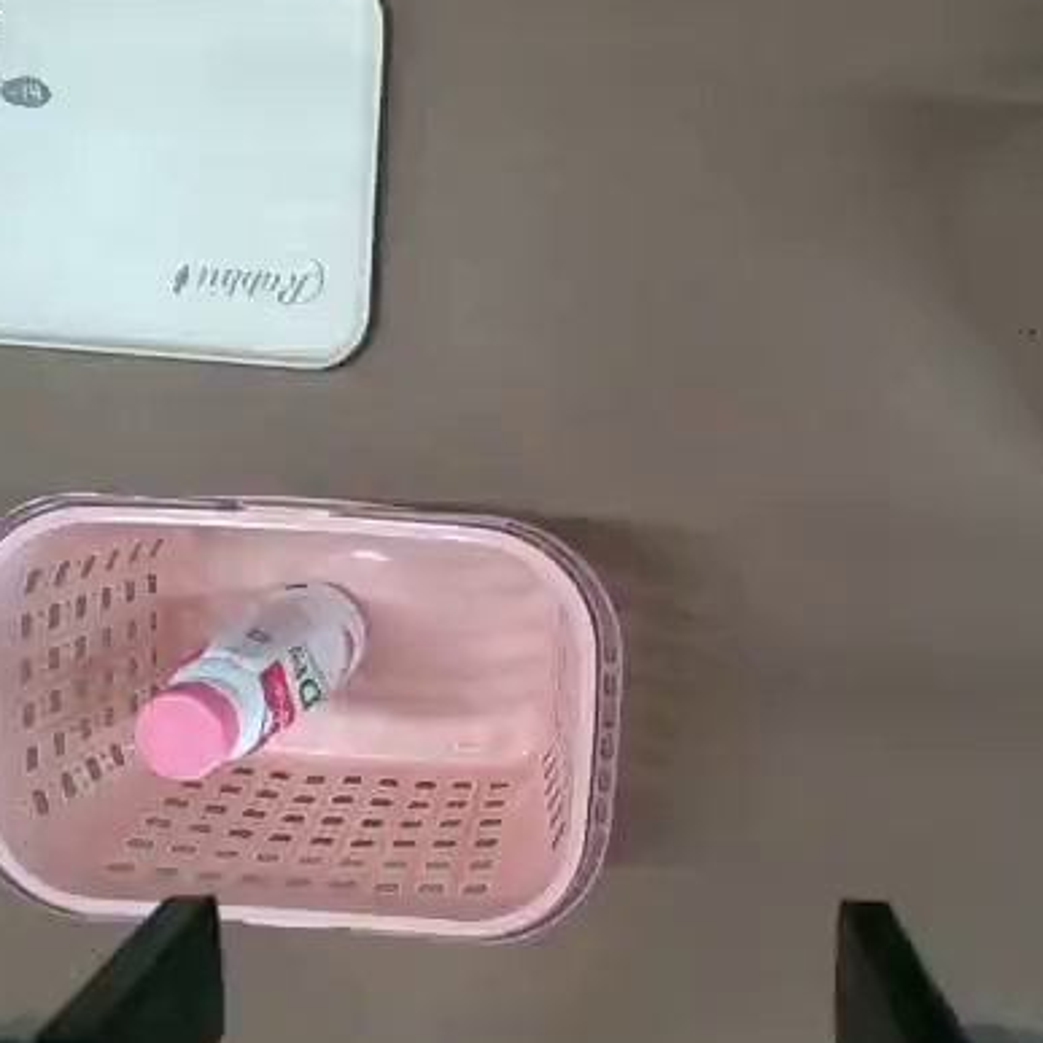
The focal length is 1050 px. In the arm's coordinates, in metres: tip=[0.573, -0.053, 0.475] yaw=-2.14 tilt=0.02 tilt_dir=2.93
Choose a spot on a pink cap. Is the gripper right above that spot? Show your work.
Pink cap: at (190, 729)
Spot straight below the gripper: (581, 593)
Error right in the image ≈ -0.162 m
Error up in the image ≈ -0.051 m
Image right, in the arm's axes = (cos(yaw), sin(yaw)) = (cos(-2.14), sin(-2.14)) = (-0.539, -0.842)
Image up, in the arm's axes = (-sin(yaw), cos(yaw)) = (0.842, -0.539)
Move = error right × image right + error up × image up = -0.162 × (-0.539, -0.842) + (-0.051) × (0.842, -0.539) = (0.044, 0.164) m
Target = tip + move = (0.573, -0.053) + (0.044, 0.164) = (0.617, 0.111) m
Distance to move = √(0.044² + 0.164²) = 0.170 m
Lined up (within 0.02 m)? 0.170 ≥ 0.02, so no
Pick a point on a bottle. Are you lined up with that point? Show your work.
Bottle: at (273, 667)
Spot straight below the gripper: (581, 593)
Error right in the image ≈ -0.144 m
Error up in the image ≈ -0.037 m
Image right, in the arm's axes = (cos(yaw), sin(yaw)) = (cos(-2.14), sin(-2.14)) = (-0.539, -0.842)
Image up, in the arm's axes = (-sin(yaw), cos(yaw)) = (0.842, -0.539)
Move = error right × image right + error up × image up = -0.144 × (-0.539, -0.842) + (-0.037) × (0.842, -0.539) = (0.046, 0.141) m
Target = tip + move = (0.573, -0.053) + (0.046, 0.141) = (0.619, 0.088) m
Distance to move = √(0.046² + 0.141²) = 0.148 m
Lined up (within 0.02 m)? 0.148 ≥ 0.02, so no
